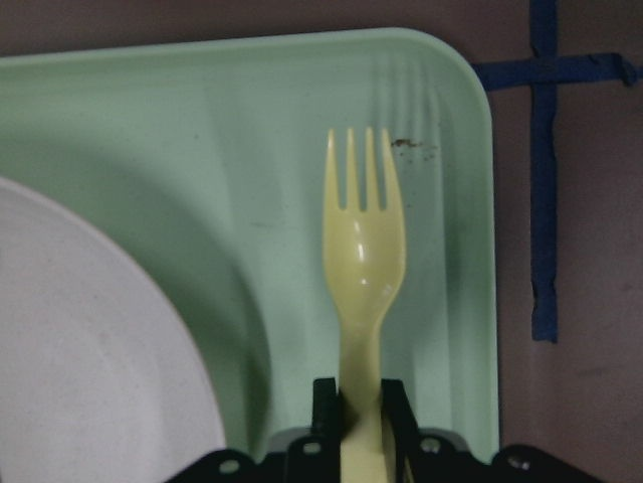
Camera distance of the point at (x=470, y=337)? Maybe 0.183 metres.
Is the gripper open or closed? The gripper is closed around the handle of an object.
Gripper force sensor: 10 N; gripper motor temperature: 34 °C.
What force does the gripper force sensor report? 10 N.
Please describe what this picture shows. The picture shows a black gripper holding a pale yellow fork above a light green tray, with part of a whitish round plate on the left and strips of blue tape on the brownish surface to the right.
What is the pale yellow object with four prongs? It is a fork, which appears to be made of plastic.
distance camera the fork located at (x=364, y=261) Roughly 0.150 metres from the viewpoint.
